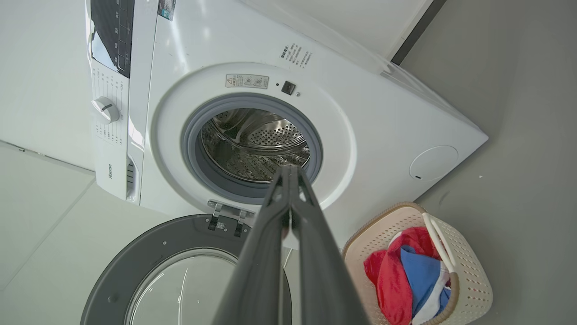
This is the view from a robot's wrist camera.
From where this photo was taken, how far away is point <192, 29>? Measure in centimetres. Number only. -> 35.4
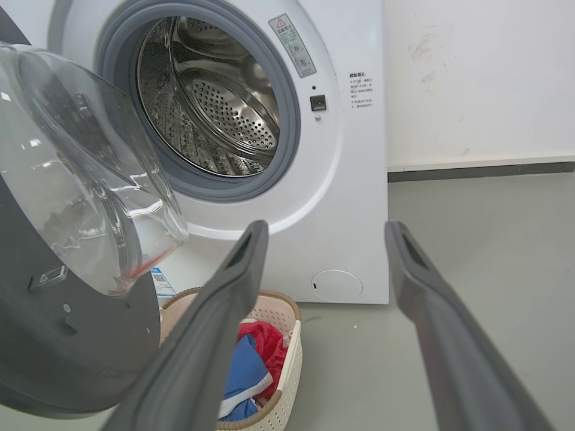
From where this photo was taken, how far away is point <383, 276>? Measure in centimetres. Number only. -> 59.5
